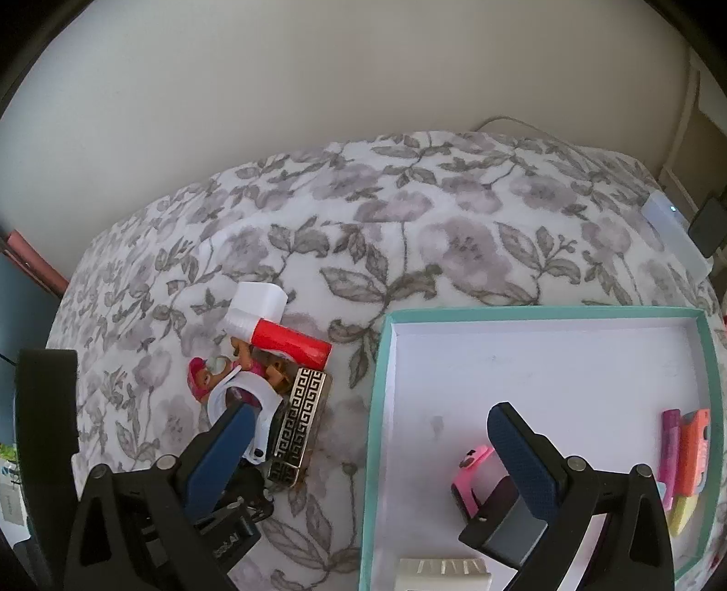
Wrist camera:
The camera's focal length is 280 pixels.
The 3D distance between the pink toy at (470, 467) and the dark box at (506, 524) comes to 0.04m.
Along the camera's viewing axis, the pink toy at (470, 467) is 0.12m out.
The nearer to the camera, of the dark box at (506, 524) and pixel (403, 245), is the dark box at (506, 524).
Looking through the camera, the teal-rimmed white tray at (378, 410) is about 0.14m away.
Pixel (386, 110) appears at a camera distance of 0.33m.
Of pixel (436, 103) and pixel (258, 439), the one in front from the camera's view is pixel (258, 439).
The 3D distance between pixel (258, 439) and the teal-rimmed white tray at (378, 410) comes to 0.07m.
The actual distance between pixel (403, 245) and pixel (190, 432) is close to 0.24m.
